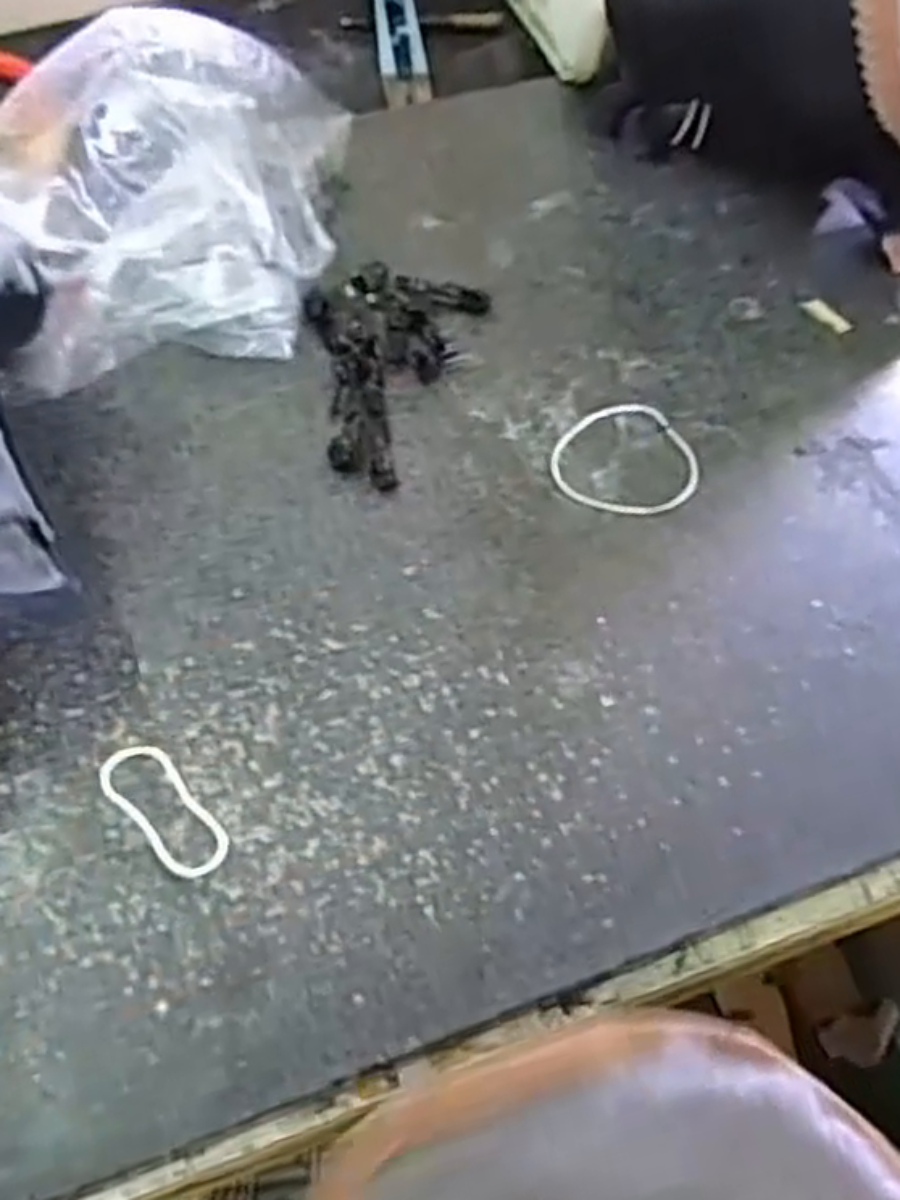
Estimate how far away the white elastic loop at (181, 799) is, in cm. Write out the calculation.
Edges: (114, 751), (215, 874)
Real span ≈ 5.0 cm
Span in the image = √((215 − 114)² + (874 − 751)²) = 159 px
Focal length ≈ 1100 px
Depth = focal length × real span ÷ span in the image = 1100 × 5.0 ÷ 159 = 34.6 cm
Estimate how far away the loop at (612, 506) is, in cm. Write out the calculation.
Edges: (547, 461), (700, 462)
Real span ≈ 5.8 cm
Span in the image = √((700 − 547)² + (462 − 461)²) = 153 px
Depth = focal length × real span ÷ span in the image = 1100 × 5.8 ÷ 153 = 41.7 cm
